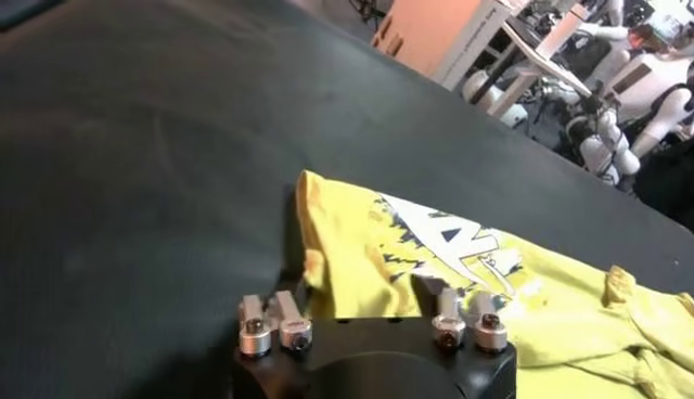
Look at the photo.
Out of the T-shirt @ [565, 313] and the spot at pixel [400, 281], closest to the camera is the spot at pixel [400, 281].
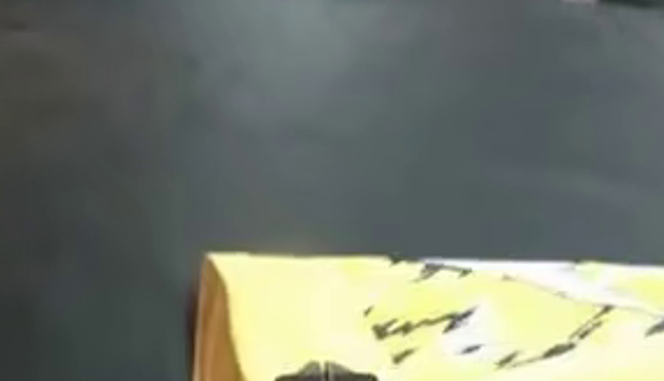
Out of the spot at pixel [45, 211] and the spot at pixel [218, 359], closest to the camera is the spot at pixel [218, 359].
